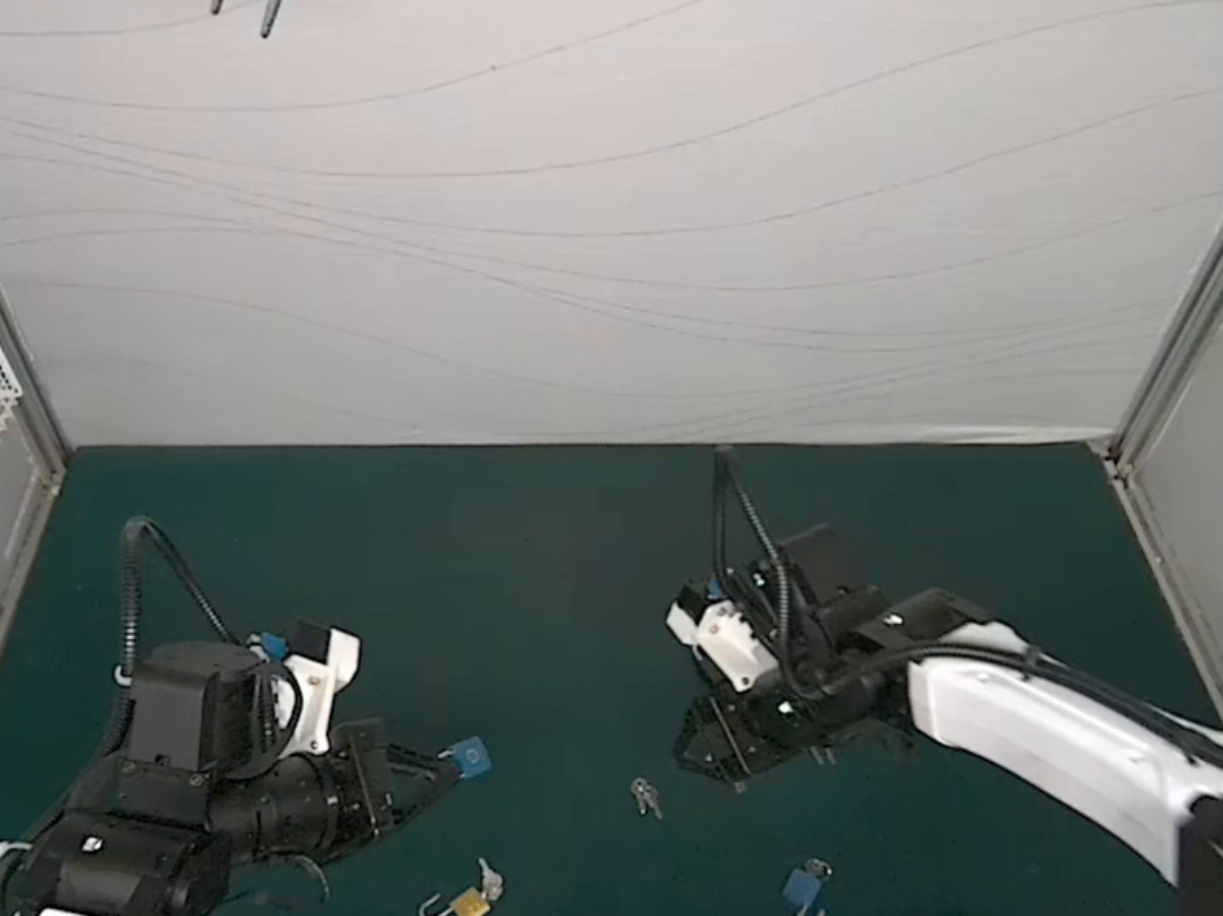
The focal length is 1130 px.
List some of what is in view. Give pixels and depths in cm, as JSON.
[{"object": "brass padlock with key", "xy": [471, 909], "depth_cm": 90.2}, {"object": "small blue padlock", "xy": [804, 885], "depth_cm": 91.7}]
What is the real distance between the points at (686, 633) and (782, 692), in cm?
10.0
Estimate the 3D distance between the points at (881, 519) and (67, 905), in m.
0.912
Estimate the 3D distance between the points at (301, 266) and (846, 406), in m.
0.581
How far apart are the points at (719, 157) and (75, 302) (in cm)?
64.2
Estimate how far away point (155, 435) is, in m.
1.246
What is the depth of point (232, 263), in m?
1.076
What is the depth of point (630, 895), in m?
0.913
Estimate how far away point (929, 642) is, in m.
0.649
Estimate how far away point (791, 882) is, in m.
0.920
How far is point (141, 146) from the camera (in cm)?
99.2
